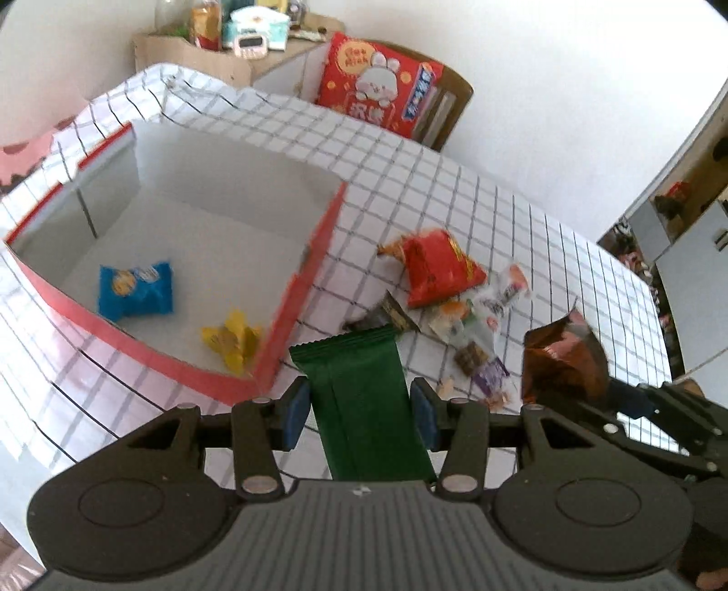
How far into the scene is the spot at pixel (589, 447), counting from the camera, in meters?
approximately 0.064 m

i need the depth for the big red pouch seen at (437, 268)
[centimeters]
approximately 35.0 cm

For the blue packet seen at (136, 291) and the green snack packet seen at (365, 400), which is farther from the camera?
the blue packet

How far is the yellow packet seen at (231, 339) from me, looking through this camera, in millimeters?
approximately 274 mm

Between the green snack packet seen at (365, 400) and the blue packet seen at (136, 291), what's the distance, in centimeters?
approximately 25.2 cm

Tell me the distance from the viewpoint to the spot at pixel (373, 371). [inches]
approximately 5.5 in

